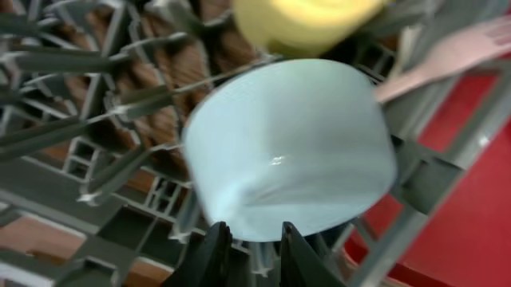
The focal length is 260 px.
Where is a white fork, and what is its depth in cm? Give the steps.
Pixel: (471, 48)
Endpoints: (438, 43), (451, 75)
Apparent size = √((451 - 438)² + (75 - 43)²) = 35 px
True size ≈ 2.0 cm
Depth = focal length × true size / apparent size = 260 × 2.0 / 35 = 14.9 cm
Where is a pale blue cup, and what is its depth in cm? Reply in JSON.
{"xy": [295, 151], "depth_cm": 10.8}
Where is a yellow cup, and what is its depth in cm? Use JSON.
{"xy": [303, 19], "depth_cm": 9.7}
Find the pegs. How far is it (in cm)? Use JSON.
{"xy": [263, 259], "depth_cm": 15.1}
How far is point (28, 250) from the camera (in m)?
0.25
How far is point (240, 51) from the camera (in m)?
0.20
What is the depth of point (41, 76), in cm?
17.5
